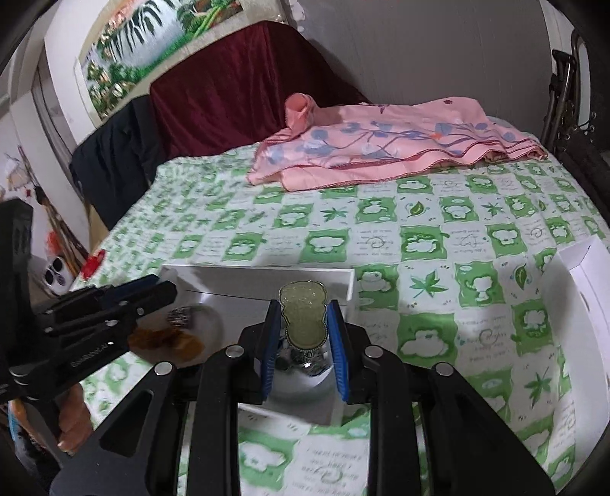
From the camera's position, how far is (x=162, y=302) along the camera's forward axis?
15.0 centimetres

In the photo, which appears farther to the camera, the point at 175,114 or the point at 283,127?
the point at 175,114

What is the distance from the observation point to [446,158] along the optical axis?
24.7 cm

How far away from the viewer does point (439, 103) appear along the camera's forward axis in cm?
43.2

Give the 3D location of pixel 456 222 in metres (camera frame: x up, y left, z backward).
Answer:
(0.028, -0.155, -0.198)

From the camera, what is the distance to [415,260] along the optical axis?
185 mm

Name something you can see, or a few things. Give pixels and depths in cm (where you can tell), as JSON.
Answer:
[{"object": "flat yellow-green jade pendant", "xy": [303, 318], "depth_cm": 12.2}, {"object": "white box lid", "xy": [586, 282]}]

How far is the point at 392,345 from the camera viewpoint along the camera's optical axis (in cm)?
14.4

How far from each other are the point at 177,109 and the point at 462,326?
2.344ft

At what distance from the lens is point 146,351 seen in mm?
158

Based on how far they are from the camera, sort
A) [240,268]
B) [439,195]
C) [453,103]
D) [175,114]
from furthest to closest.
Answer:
[175,114], [453,103], [439,195], [240,268]

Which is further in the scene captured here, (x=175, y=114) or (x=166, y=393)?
(x=175, y=114)

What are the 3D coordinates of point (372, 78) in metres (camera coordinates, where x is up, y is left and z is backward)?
(0.463, -0.187, -0.487)

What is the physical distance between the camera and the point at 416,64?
0.412 meters

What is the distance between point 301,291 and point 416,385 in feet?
0.277

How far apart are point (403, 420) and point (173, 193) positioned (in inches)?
21.55

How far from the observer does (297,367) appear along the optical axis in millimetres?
148

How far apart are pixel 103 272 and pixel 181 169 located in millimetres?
339
